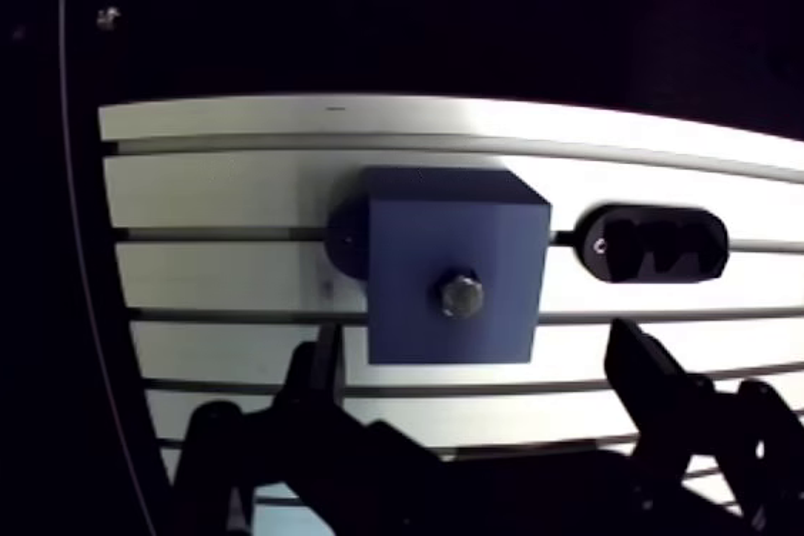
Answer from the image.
Operator: Determine the physical width of the bolt. (Unit: cm)
Robot: 1.8 centimeters
Operator: Which has the larger distance to the camera, the slotted table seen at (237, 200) or the blue block?
[a] the slotted table [b] the blue block
Robot: [a]
Operator: In three-dimensional space, how far apart are the bolt seen at (461, 295) and the black oval holder seen at (649, 245)?
[a] 26.3 centimeters [b] 11.8 centimeters [c] 7.9 centimeters [d] 17.6 centimeters
Robot: [b]
Operator: Pick the farther one: the black oval holder or the bolt.
[a] the bolt [b] the black oval holder
Robot: [b]
